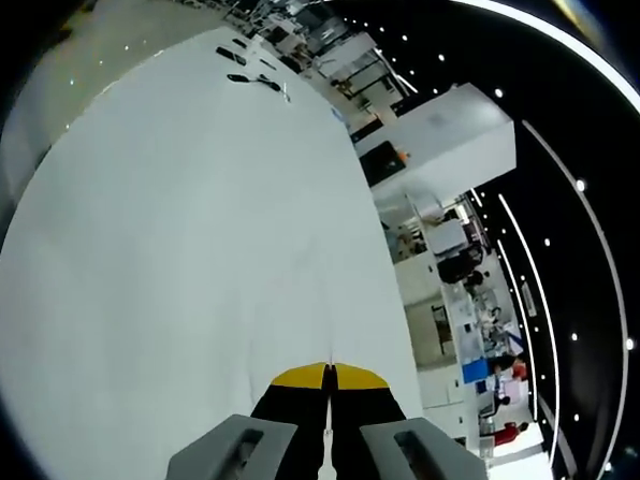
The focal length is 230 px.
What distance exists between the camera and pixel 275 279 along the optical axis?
0.43m

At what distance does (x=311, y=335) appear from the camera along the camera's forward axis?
1.435ft

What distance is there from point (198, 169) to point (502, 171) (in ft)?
11.45

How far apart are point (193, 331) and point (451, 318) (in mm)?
2141

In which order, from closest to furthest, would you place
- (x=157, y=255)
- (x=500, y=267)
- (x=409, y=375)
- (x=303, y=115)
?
(x=157, y=255) < (x=409, y=375) < (x=303, y=115) < (x=500, y=267)

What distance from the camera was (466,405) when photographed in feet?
4.56

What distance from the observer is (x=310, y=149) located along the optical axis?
33.03 inches

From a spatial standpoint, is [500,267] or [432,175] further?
[500,267]

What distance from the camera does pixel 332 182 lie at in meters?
0.86

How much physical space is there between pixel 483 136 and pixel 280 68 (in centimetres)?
229.6

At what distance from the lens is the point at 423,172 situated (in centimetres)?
239.4

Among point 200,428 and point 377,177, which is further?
point 377,177

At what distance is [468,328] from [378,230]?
1776mm

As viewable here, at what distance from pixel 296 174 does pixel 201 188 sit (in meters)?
0.34

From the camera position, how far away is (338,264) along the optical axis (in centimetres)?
63.2

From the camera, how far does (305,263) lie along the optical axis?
0.53 metres

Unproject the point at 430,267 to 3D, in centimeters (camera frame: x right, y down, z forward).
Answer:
(109.3, 26.7, 205.7)

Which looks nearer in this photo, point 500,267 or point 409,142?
point 409,142

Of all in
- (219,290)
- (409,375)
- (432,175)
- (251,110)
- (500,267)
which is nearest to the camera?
(219,290)

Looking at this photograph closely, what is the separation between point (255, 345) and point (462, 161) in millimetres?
2884

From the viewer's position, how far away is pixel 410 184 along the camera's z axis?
8.344 ft

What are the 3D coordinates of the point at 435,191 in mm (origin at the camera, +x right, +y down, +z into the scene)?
(1497, -654, 2648)

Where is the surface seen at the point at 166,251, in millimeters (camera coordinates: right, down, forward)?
(-230, 14, 284)
